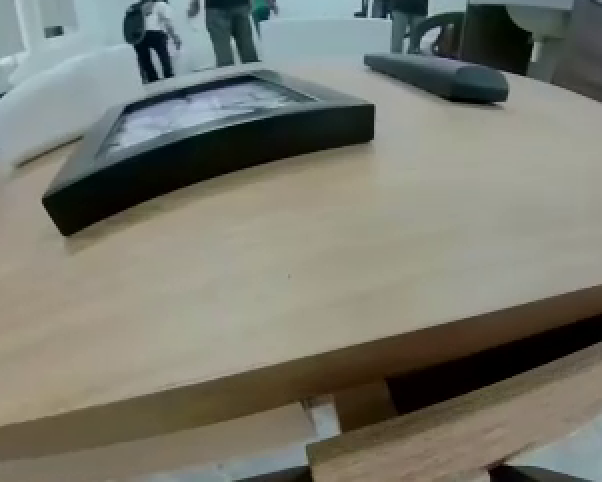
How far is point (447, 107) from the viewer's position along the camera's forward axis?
16.6cm

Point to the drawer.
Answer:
(575, 381)

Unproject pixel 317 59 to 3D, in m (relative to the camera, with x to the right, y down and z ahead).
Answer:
(0.008, -0.247, 0.407)

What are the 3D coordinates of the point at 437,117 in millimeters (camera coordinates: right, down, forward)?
(66, -69, 148)

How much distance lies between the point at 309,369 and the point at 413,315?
2.0cm

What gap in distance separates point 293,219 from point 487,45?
5.980 ft

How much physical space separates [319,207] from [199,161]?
46mm

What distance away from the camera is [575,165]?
0.099 meters

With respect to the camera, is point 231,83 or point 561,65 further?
point 561,65

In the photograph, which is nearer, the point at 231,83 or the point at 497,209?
the point at 497,209

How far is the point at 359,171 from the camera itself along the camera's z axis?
0.317ft

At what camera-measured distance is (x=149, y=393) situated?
46mm

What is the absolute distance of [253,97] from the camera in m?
0.151

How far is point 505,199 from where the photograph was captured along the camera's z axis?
0.077 metres

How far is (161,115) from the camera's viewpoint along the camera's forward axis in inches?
6.03

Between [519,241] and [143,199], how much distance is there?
11.0cm

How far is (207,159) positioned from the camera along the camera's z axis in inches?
4.03

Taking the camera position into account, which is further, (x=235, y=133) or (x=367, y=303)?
(x=235, y=133)
